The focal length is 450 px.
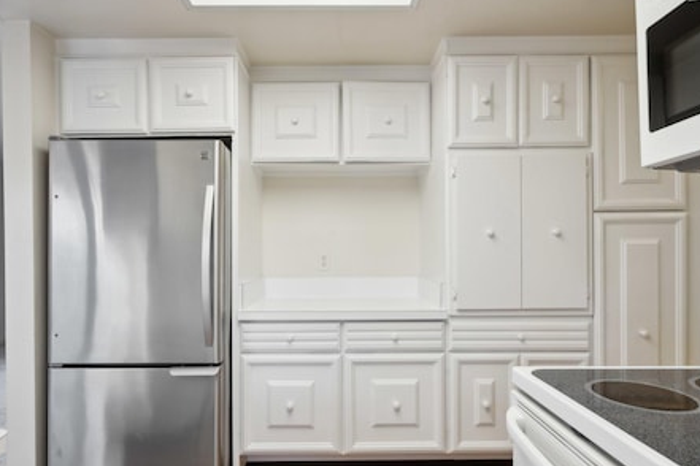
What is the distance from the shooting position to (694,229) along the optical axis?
219 cm

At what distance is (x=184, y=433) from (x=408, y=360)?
1075mm

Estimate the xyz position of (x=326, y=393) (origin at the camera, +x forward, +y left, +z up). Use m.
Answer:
(2.15, 0.12, -0.79)

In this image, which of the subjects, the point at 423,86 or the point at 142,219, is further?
the point at 423,86

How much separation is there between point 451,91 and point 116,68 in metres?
1.62

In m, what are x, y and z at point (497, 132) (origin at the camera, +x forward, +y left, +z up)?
(2.22, -0.71, 0.48)

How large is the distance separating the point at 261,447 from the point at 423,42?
2121mm

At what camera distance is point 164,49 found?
7.13 feet

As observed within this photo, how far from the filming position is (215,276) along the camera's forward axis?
1.98 metres

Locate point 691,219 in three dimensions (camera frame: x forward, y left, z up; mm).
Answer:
(2194, -1629, 60)

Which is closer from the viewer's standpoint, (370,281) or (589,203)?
(589,203)

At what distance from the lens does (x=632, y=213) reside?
2.20 metres

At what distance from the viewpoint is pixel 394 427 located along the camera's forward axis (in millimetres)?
2157

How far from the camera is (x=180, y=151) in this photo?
199 centimetres

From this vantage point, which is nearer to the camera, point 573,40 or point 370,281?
point 573,40

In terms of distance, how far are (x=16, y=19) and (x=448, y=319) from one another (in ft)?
7.82

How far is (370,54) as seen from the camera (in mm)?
2350

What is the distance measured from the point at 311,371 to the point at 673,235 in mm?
1852

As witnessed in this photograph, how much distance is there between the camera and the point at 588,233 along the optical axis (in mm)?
2199

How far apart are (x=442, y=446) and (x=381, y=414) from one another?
12.9 inches

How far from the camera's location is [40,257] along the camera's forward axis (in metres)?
2.00
